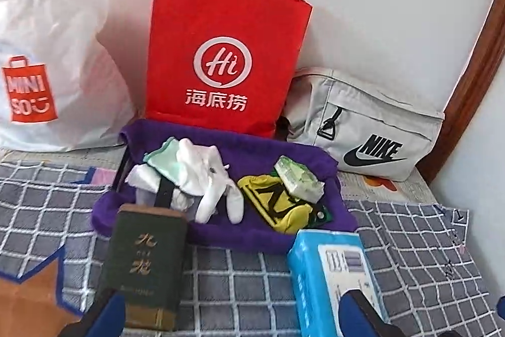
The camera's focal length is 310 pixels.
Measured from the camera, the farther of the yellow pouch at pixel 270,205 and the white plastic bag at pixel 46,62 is the yellow pouch.
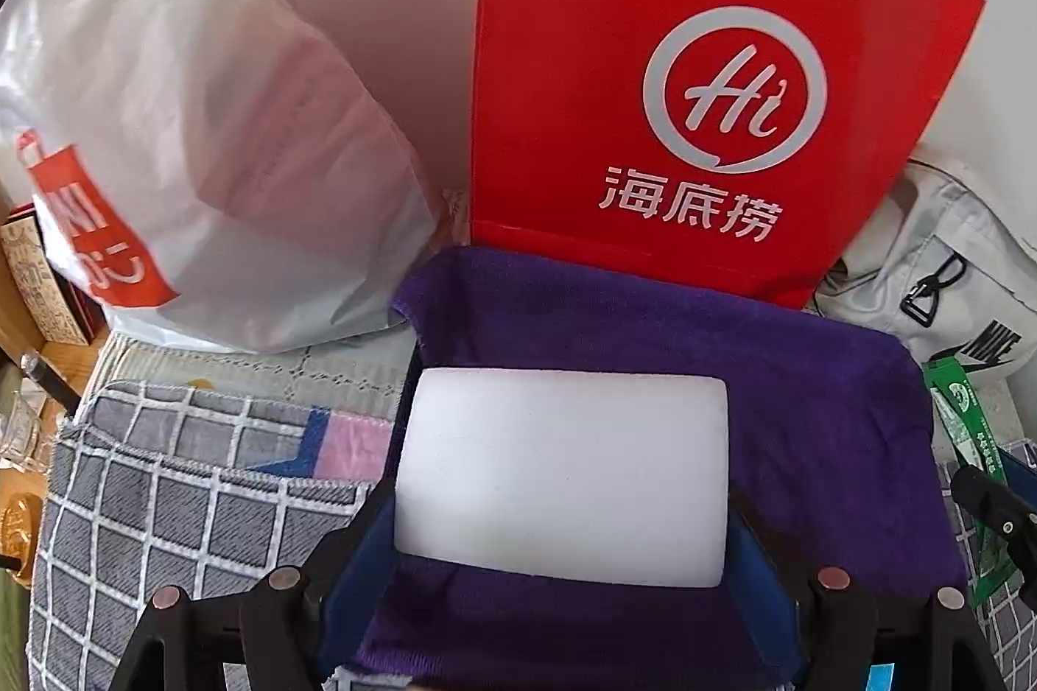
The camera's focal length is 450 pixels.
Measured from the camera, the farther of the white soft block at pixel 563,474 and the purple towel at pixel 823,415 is the purple towel.
